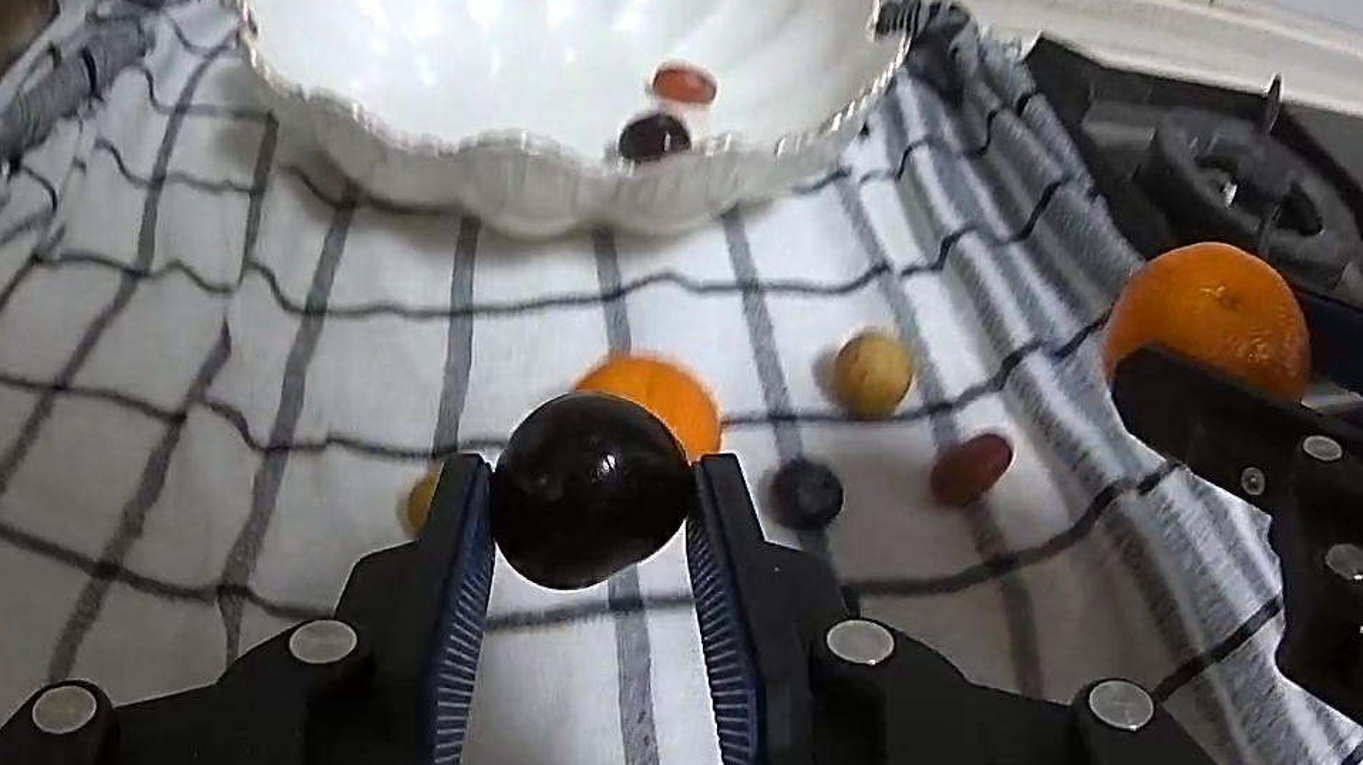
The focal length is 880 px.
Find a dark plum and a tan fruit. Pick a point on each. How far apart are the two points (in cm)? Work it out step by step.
Dark plum: pixel (589, 492), depth ≈ 11.2 cm
Tan fruit: pixel (874, 374), depth ≈ 26.3 cm
Difference across the image ≈ 9.0 cm
Depth difference = 26.3 - 11.2 = 15.1 cm
Distance = √(difference across the image² + depth difference²) = √(9.0² + 15.1²) = 17.6 cm
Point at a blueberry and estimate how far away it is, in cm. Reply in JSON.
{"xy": [807, 495], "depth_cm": 23.6}
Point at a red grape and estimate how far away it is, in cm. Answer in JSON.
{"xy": [971, 471], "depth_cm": 24.1}
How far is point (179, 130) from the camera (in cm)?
37.8
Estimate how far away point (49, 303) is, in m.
0.284
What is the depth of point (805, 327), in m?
0.302
